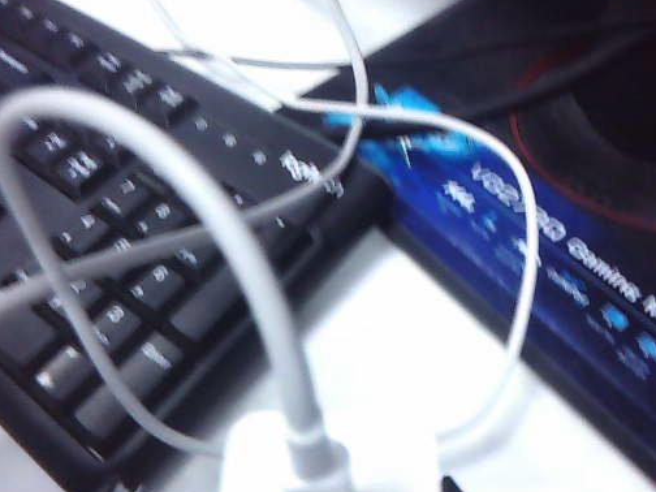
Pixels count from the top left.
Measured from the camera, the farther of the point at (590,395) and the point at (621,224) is the point at (621,224).
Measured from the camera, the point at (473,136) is 23.5 centimeters away.
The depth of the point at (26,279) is 19.9 centimeters.
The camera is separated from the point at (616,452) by 17.5 centimeters.
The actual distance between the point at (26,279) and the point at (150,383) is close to 6.1 centimeters.
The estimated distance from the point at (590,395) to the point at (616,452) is 1.8 centimeters.
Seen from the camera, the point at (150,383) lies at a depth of 17.5 centimeters.
